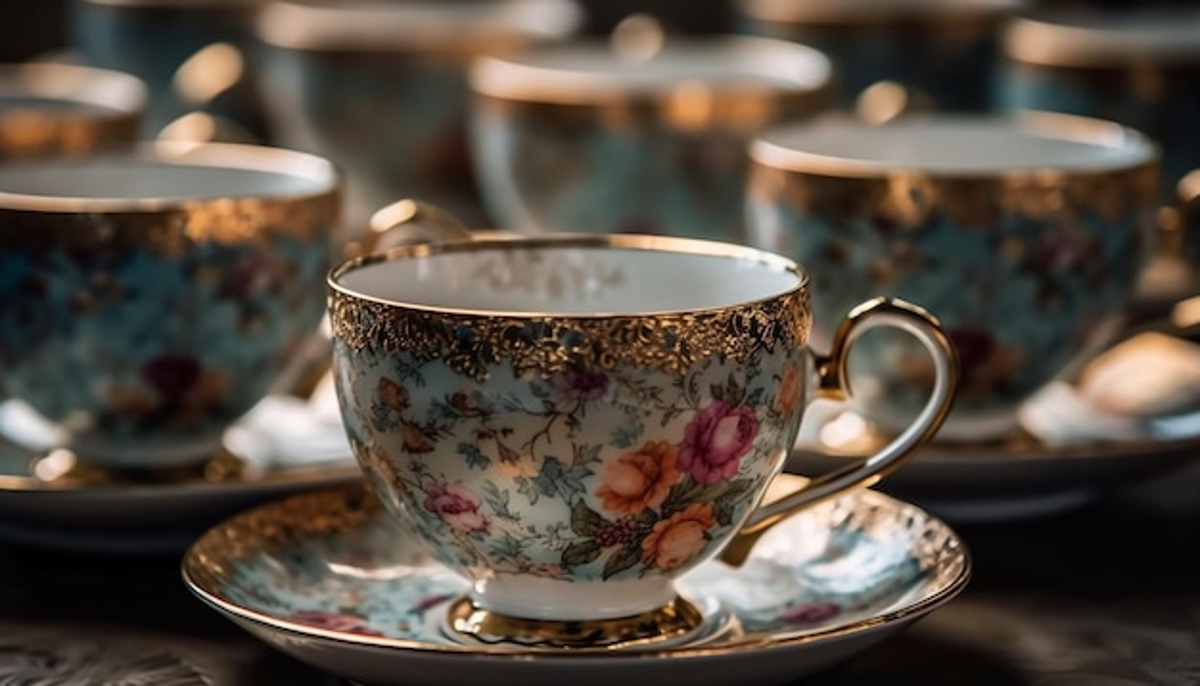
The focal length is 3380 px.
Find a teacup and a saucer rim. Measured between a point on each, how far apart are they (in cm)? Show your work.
Teacup: pixel (589, 418), depth ≈ 60.5 cm
Saucer rim: pixel (577, 656), depth ≈ 59.9 cm
Gap across the image ≈ 4.2 cm
Depth gap = 60.5 − 59.9 = 0.6 cm
Straight-line distance = √(gap across the image² + depth gap²) = √(4.2² + 0.6²) = 4.2 cm
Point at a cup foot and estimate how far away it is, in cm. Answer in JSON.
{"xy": [576, 629], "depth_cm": 63.3}
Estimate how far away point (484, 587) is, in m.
0.641
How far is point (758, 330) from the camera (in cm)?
61.6
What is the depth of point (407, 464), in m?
0.621
